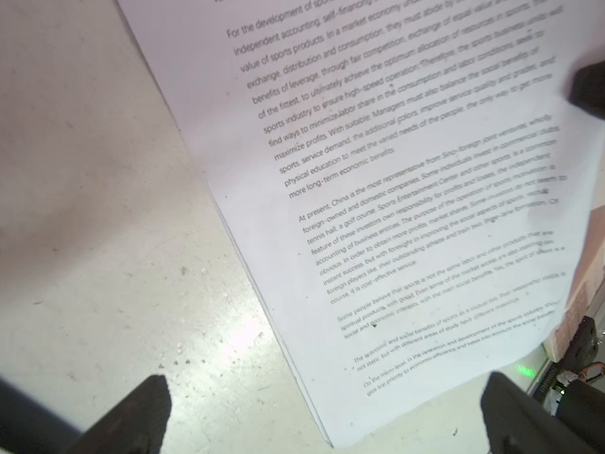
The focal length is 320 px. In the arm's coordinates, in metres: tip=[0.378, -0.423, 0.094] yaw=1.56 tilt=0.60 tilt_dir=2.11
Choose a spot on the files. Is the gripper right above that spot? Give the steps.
Files: at (404, 134)
Where the gripper would land: (240, 301)
Gap right in the image ≈ 0.090 m
Gap up in the image ≈ 0.078 m
Image right, in the arm's axes = (cos(yaw), sin(yaw)) = (cos(1.56), sin(1.56)) = (0.011, 1.000)
Image up, in the arm's axes = (-sin(yaw), cos(yaw)) = (-1.000, 0.011)
Move = gap right · image right + gap up · image up = 0.090 · (0.011, 1.000) + 0.078 · (-1.000, 0.011) = (-0.077, 0.091) m
Goal = tip + move = (0.378, -0.423) + (-0.077, 0.091) = (0.301, -0.332) m
Distance to move = √((-0.077)² + 0.091²) = 0.119 m
Lined up (within 0.02 m)? 0.119 ≥ 0.02, so no
